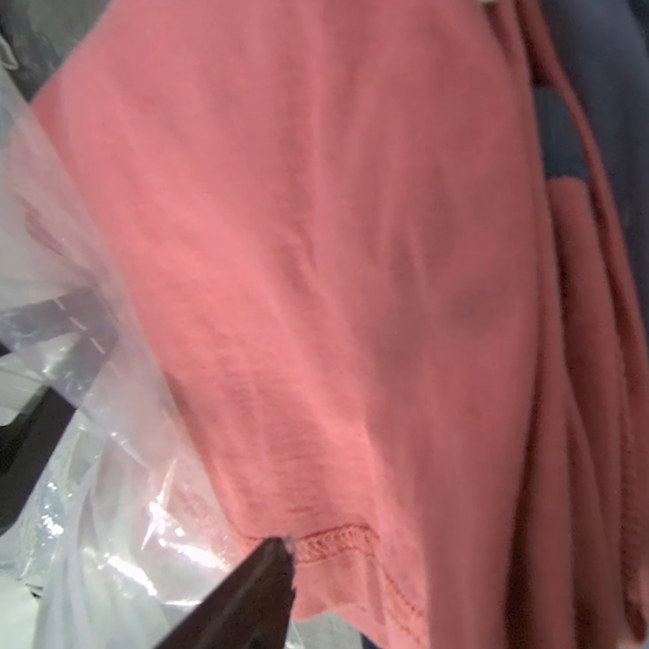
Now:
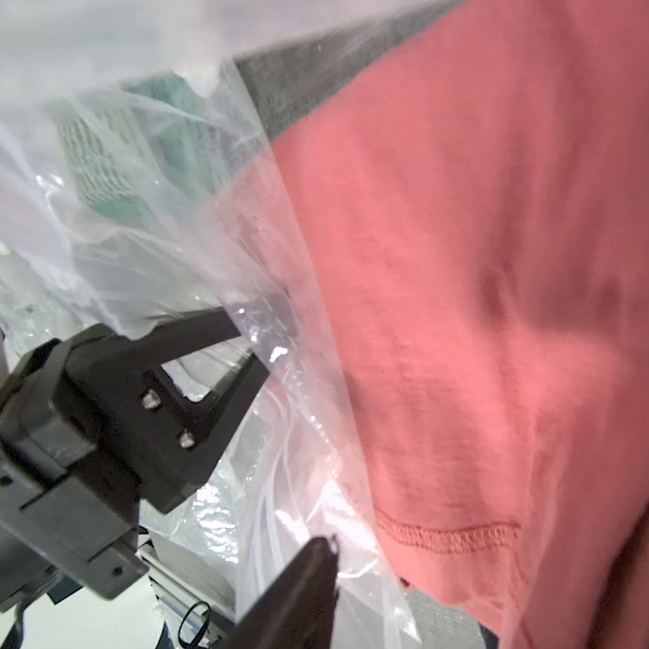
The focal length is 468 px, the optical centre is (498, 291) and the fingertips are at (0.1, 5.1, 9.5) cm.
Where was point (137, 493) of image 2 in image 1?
out of view
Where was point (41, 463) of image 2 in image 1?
out of view
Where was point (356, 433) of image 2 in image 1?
[190, 440]
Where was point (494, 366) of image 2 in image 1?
[312, 350]
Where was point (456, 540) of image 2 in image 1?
[304, 548]
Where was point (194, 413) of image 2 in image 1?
out of view
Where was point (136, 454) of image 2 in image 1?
out of view
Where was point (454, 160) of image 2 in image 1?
[225, 101]
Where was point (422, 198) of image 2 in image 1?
[199, 153]
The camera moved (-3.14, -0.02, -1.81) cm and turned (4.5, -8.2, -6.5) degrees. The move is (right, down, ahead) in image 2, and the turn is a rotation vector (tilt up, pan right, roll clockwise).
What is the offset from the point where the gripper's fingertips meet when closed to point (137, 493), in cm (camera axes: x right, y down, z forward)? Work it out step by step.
Match in image 1: out of view, so can't triangulate
Depth ~ 15.8 cm
Right of the camera ~ -12.2 cm
Down from the camera ~ 6.4 cm
Offset = (right, down, depth) - fingertips = (-12.2, 6.4, 15.8) - (0.1, 5.1, 9.5) = (-12.3, 1.3, 6.3) cm
If I closed now, would that point be between the fingertips? no
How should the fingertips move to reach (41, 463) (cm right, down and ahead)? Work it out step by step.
Match in image 1: out of view, so can't triangulate
Depth ~ 13.7 cm
Right of the camera ~ -13.4 cm
Down from the camera ~ 4.7 cm
Offset = (right, down, depth) - fingertips = (-13.4, 4.7, 13.7) - (0.1, 5.1, 9.5) = (-13.5, -0.4, 4.2) cm
If I closed now, would that point be between the fingertips? no
